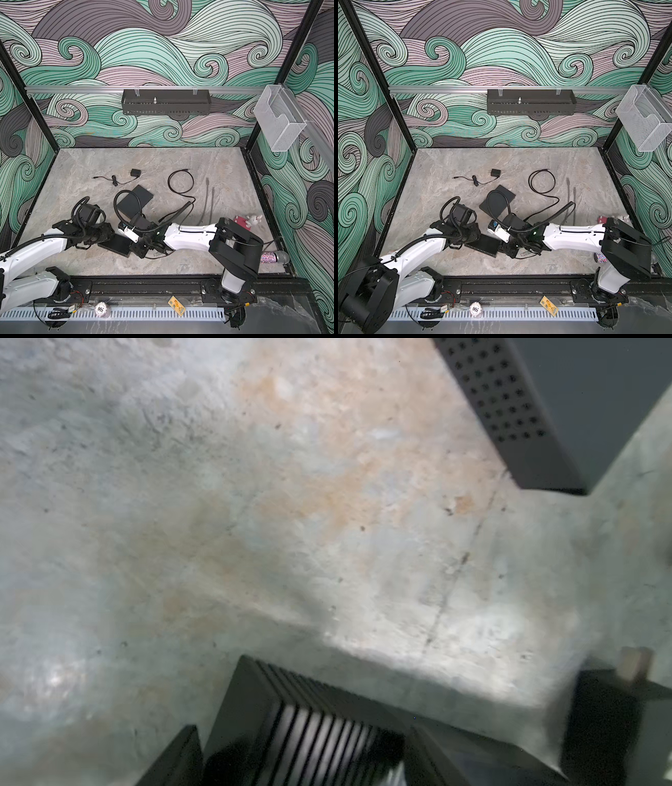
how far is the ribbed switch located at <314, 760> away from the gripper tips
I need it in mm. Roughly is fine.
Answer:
8 millimeters
